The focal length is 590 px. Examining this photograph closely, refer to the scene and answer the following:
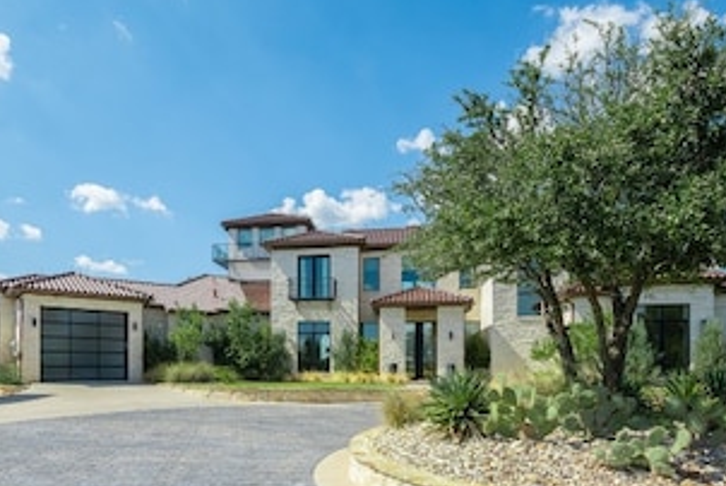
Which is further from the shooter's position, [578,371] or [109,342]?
[109,342]

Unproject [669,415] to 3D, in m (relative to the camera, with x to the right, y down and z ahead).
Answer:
(3.73, 2.18, 7.44)

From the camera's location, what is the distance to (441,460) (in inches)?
265

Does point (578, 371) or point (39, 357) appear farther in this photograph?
point (39, 357)

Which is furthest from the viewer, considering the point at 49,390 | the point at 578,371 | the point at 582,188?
the point at 49,390

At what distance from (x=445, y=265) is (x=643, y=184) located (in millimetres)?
2821

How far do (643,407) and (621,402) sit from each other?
776mm

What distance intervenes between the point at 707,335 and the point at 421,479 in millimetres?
17409

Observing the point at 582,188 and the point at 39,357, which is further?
the point at 39,357

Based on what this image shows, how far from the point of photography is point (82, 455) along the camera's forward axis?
27.4 ft

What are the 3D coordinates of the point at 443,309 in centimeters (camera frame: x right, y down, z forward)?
(326, 301, 2533)

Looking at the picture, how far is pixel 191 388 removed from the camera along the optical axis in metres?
20.2

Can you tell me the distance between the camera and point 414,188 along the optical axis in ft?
32.1

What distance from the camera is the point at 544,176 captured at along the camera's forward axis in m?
7.12

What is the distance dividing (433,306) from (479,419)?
60.0 ft

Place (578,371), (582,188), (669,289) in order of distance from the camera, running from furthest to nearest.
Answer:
(669,289)
(578,371)
(582,188)

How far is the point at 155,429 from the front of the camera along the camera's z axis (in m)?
11.2

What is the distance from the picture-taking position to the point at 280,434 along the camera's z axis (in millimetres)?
11220

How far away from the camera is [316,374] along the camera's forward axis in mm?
26681

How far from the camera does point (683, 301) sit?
78.3 feet

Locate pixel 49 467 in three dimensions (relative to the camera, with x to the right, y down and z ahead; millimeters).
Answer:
(-4375, 3128, 7451)

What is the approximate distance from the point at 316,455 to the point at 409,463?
8.91ft

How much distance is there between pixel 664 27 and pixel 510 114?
77.6 inches
